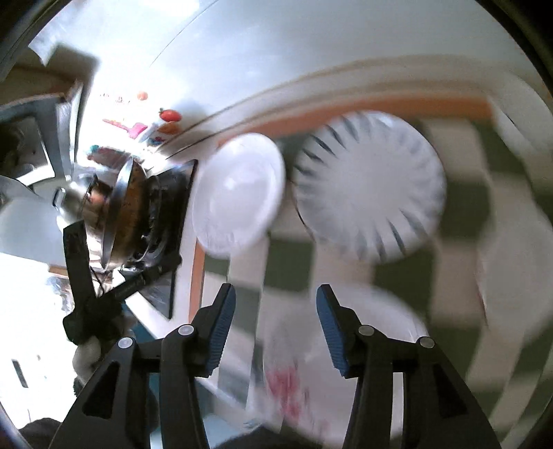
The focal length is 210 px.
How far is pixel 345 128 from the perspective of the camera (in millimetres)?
250

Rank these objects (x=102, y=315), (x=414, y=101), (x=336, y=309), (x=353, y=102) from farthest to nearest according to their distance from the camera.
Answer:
(x=353, y=102), (x=414, y=101), (x=102, y=315), (x=336, y=309)

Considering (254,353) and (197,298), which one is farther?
(197,298)

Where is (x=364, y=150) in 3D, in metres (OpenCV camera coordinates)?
(0.114, -0.107, 0.242)

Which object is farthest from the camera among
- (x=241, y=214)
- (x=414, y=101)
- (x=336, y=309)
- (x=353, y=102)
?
(x=241, y=214)

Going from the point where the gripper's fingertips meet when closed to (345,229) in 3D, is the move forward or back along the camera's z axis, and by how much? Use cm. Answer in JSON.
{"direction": "forward", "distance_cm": 11.7}

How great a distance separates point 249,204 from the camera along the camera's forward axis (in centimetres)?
35.0

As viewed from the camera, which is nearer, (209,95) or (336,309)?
(336,309)

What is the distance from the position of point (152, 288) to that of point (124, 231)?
23.3 cm

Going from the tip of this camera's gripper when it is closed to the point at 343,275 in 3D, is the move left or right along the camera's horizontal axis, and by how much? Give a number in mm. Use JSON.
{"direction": "right", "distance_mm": 79}

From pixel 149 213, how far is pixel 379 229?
0.466 meters

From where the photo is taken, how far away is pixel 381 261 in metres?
0.217

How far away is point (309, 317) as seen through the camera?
0.258m

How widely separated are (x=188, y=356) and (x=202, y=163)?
48.9 centimetres

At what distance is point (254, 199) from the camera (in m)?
0.344

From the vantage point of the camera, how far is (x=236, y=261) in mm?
347

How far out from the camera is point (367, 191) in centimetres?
23.7

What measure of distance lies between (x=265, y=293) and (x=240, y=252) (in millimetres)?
82

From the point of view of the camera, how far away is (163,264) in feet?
0.876

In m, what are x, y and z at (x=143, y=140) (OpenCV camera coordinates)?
(-0.403, -0.286, 0.513)

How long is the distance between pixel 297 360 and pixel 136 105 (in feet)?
1.904

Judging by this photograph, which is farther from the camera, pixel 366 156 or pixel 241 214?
pixel 241 214

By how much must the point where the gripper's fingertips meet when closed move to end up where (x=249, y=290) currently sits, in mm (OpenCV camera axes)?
(-43, 51, 194)

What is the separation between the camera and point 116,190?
0.513m

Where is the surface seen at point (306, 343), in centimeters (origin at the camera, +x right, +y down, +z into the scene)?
(4.0, 14.3, 25.2)

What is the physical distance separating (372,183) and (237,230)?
0.735 ft

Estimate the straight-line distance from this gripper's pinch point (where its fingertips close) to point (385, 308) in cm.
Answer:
13.9
